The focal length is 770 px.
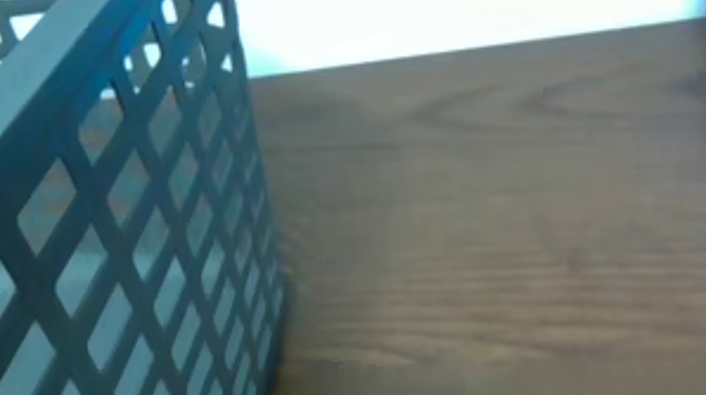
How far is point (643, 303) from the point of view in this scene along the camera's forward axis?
43.1 centimetres

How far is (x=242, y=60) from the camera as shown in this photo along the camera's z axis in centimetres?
33.7

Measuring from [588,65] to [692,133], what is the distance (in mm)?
116

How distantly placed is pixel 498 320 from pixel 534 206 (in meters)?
0.102

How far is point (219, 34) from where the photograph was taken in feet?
1.009

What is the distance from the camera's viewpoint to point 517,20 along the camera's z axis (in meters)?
0.667

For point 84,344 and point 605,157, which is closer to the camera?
point 84,344

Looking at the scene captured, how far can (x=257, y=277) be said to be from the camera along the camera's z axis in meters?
0.373

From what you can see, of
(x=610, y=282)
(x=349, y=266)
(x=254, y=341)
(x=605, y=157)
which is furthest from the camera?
(x=605, y=157)

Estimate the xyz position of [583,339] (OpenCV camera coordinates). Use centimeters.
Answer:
(12.5, 7.8, 41.8)

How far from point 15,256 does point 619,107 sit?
0.495 m

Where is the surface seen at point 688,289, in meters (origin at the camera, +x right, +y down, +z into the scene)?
(0.187, 0.052, 0.433)

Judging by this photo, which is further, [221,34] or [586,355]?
[586,355]

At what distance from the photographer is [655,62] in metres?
0.613

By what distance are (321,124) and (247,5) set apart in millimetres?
130

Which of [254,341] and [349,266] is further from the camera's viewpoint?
[349,266]

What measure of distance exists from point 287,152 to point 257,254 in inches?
9.51

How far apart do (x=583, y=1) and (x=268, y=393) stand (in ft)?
1.414

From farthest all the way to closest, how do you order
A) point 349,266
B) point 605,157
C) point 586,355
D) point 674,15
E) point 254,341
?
point 674,15 > point 605,157 > point 349,266 > point 586,355 > point 254,341

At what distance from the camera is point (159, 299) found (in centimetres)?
25.2

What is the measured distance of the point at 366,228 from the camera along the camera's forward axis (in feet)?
1.707

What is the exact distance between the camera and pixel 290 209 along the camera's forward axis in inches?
21.67

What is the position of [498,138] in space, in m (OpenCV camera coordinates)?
(0.106, -0.042, 0.575)
